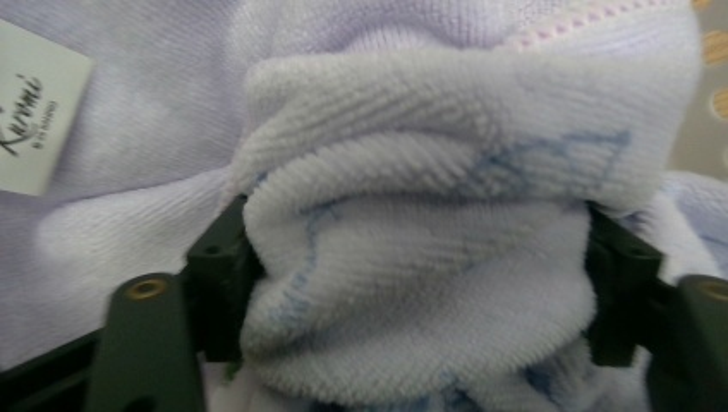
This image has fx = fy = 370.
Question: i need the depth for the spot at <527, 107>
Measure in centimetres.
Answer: 7.0 centimetres.

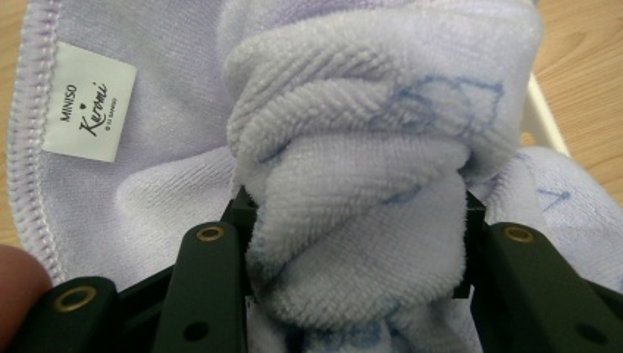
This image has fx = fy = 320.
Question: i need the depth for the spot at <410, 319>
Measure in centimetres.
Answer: 7.0 centimetres.

